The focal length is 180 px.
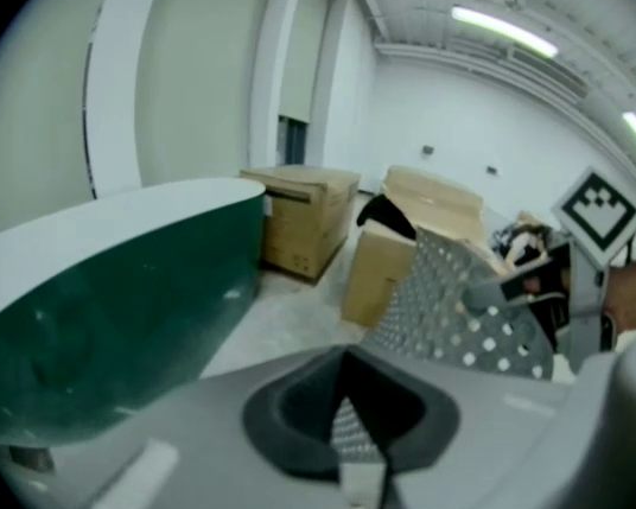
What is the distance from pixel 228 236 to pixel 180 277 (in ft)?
0.569

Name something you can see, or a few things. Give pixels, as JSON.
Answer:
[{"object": "mat", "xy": [460, 311]}]

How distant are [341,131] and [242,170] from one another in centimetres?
171.3

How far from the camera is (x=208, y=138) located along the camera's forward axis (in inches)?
36.20

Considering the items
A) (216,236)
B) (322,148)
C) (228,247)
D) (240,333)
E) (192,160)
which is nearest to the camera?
(216,236)

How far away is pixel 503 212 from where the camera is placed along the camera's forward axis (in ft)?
6.937

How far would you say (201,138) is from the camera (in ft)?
2.890

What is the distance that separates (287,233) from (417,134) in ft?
9.666

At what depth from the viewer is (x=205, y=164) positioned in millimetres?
979

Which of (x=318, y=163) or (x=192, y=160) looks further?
(x=318, y=163)

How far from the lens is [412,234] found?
21.84 inches

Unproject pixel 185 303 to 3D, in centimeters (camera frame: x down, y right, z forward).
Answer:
(11.7, -33.2, 39.5)

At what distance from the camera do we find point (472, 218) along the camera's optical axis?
67.2cm

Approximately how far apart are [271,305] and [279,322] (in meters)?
0.109

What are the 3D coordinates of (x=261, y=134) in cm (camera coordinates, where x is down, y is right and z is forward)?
(-83.2, -41.0, 111.7)

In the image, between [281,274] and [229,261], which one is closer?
[229,261]

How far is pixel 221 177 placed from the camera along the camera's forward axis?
1.114m

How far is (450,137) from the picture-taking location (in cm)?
210.1
